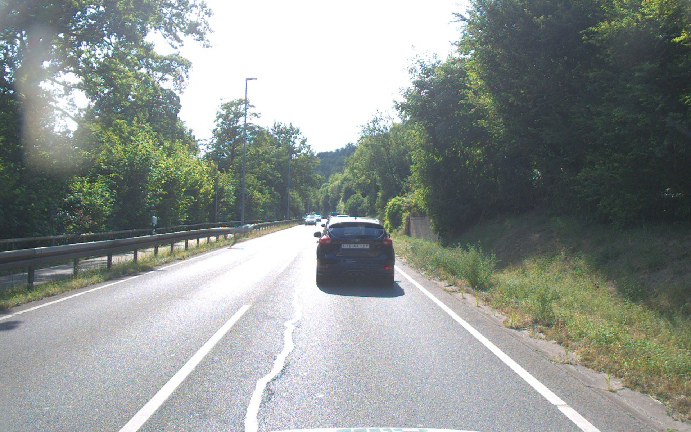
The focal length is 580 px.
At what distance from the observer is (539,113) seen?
15.0m

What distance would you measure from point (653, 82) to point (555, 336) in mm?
5482

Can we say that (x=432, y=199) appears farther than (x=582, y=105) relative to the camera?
Yes

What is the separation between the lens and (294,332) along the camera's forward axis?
750cm

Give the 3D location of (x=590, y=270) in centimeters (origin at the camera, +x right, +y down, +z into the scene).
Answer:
(461, 107, 1121)

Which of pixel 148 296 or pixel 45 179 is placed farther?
pixel 45 179

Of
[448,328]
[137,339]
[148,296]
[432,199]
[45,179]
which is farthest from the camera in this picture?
[432,199]

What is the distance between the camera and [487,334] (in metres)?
7.67

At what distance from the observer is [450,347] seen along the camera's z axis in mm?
6751

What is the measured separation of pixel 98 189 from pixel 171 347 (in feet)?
58.3

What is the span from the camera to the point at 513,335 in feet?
24.6

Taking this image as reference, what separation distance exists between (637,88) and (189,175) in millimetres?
30669

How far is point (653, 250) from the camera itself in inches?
401

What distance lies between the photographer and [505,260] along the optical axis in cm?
1585

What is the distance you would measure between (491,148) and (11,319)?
18110 mm

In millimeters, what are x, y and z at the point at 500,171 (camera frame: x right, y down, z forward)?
(5594, -1475, 21847)

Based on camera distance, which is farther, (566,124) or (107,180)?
(107,180)

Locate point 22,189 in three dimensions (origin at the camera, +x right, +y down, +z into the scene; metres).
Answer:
(-10.54, -0.72, 18.65)

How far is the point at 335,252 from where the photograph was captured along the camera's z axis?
12.4m

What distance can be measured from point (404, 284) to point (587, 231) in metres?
4.73

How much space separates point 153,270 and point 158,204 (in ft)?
41.8

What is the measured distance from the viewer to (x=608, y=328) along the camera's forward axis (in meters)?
6.97

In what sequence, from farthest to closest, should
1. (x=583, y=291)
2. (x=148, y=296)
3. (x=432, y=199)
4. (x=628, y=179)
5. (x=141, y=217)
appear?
(x=141, y=217)
(x=432, y=199)
(x=628, y=179)
(x=148, y=296)
(x=583, y=291)
